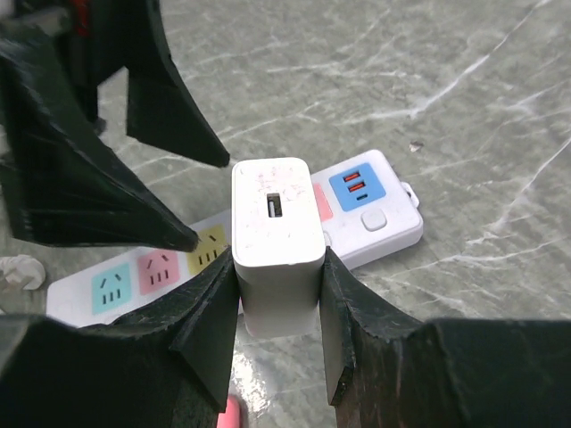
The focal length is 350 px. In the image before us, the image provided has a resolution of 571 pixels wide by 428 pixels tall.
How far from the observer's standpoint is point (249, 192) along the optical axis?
0.442 feet

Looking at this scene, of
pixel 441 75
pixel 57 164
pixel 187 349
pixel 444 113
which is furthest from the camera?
pixel 441 75

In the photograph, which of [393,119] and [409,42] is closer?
[393,119]

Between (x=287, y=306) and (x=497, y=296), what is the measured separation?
17.4 centimetres

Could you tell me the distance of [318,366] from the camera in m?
0.243

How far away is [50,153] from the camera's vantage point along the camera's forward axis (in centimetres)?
14.8

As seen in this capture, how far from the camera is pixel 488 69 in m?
0.327

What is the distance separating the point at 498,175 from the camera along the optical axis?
0.276 m

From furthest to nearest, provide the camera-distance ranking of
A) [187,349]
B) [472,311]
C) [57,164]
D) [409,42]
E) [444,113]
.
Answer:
1. [409,42]
2. [444,113]
3. [472,311]
4. [57,164]
5. [187,349]

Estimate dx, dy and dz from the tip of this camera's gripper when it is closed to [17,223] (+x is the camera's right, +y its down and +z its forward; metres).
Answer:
(-0.124, -0.013, 0.014)

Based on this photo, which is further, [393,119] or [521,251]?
[393,119]

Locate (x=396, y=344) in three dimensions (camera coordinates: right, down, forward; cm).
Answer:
(1.3, 1.6, 4.3)

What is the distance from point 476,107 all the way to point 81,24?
0.994ft

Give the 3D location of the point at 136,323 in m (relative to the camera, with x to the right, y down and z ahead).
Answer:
(-0.032, 0.023, 0.072)

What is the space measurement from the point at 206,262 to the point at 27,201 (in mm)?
131

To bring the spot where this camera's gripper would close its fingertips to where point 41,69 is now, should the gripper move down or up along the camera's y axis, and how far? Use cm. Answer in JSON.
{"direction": "up", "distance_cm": 7.1}

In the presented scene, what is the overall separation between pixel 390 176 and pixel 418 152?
59 mm

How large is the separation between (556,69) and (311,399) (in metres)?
0.345

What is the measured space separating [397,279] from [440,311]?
0.036 meters

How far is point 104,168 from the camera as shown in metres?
0.158

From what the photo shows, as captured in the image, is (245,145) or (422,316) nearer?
(422,316)

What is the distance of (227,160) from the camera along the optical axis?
26.8 centimetres

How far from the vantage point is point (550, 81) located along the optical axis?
12.00 inches

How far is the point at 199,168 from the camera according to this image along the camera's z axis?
0.357 metres

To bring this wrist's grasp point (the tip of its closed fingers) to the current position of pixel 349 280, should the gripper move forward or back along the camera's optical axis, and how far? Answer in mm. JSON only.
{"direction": "back", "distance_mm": 44}

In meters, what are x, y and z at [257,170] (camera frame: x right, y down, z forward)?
(-0.014, -0.017, 0.143)

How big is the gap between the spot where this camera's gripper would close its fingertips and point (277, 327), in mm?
31
